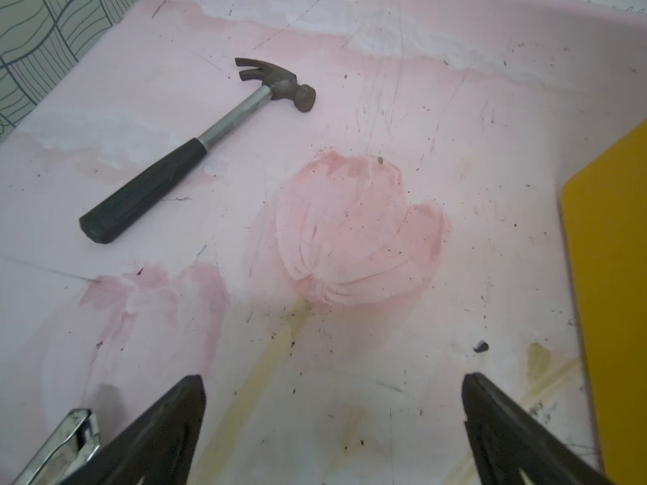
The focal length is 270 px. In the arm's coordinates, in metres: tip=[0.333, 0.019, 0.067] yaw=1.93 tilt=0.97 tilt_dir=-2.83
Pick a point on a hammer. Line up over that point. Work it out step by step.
Hammer: pixel (185, 160)
Spot straight below the gripper: (330, 393)
Error right in the picture ≈ -0.096 m
Error up in the picture ≈ 0.127 m
Picture right, in the arm's axes = (cos(yaw), sin(yaw)) = (cos(1.93), sin(1.93)) = (-0.352, 0.936)
Picture up, in the arm's axes = (-sin(yaw), cos(yaw)) = (-0.936, -0.352)
Move = error right · picture right + error up · picture up = -0.096 · (-0.352, 0.936) + 0.127 · (-0.936, -0.352) = (-0.085, -0.135) m
New position = tip + move = (0.333, 0.019) + (-0.085, -0.135) = (0.248, -0.116) m
Distance to move = √((-0.085)² + (-0.135)²) = 0.160 m
Already lined up (within 0.02 m)? 0.160 ≥ 0.02, so no
